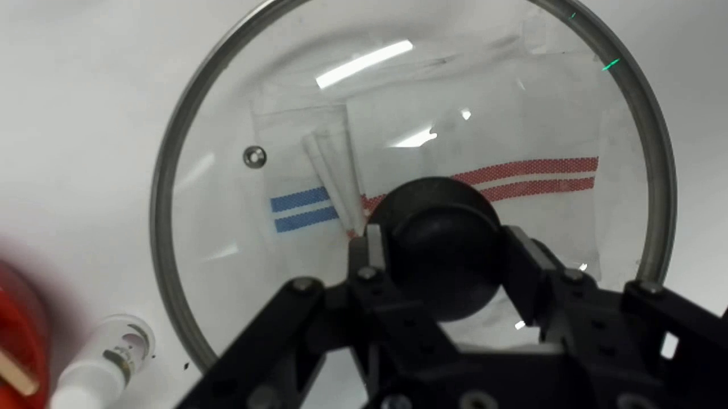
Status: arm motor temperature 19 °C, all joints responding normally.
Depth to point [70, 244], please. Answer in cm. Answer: 31 centimeters
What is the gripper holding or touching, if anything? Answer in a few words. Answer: The lid's black knob
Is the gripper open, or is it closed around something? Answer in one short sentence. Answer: The gripper is closed around something.
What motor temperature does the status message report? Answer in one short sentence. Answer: The reported motor temperature is 19 °C.
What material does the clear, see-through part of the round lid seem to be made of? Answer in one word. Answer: Glass
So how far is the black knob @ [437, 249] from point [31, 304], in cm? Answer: 29 centimeters
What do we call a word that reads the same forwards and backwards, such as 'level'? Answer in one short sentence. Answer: It is called a palindrome.
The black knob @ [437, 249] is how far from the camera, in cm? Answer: 15 centimeters
